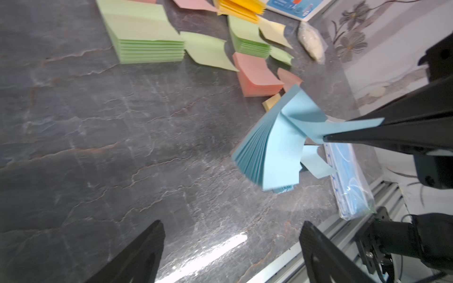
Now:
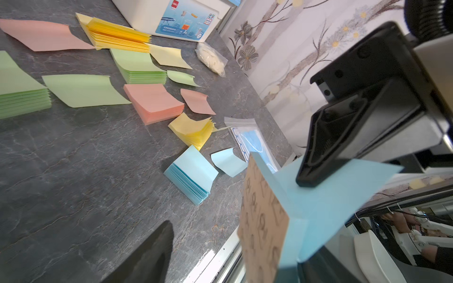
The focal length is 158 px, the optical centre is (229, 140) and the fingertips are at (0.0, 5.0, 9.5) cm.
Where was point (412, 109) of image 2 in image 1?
out of view
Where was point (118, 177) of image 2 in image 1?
[217, 139]
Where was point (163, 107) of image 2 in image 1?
[264, 82]
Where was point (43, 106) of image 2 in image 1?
[177, 58]
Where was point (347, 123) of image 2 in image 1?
out of view
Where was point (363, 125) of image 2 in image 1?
out of view
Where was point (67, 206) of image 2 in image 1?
[181, 151]
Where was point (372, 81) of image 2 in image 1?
out of view
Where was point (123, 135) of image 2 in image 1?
[226, 101]
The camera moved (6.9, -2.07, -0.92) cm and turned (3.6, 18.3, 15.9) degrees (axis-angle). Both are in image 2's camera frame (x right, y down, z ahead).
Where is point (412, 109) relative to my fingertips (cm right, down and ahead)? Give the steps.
In image 1: out of view, so can't triangulate
Depth ≈ 9.4 cm
Right of the camera ≈ 10.9 cm
Down from the camera ≈ -1.7 cm
From the fingertips = (right, down, depth) − fingertips = (10.9, -1.7, 9.4) − (0.0, 5.0, 9.5) = (10.9, -6.7, -0.1) cm
Between the fingers? no
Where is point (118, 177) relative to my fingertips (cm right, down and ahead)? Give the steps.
In image 1: (217, 139)
Lens distortion: small
With the camera's turn undone = (217, 139) rotated by (-3.6, -18.3, -15.9) degrees = (165, 160)
Disparity in x = 165 − 118 = 47 px
Pixels from centre = 165 − 229 = -64 px
Depth = (focal length × move right − pixels from centre × move ahead) / disparity = (158 × 6.9 − (-64) × (-0.92)) / 47 = (1090.2 − 58.88) / 47 = 1031.32 / 47 = 21.9 cm
Right of the camera ≈ -15.5 cm
Down from the camera ≈ 4.8 cm
From the fingertips = (right, down, depth) − fingertips = (-15.5, 4.8, 21.9) − (0.0, 5.0, 9.5) = (-15.5, -0.2, 12.4) cm
Between the fingers? no
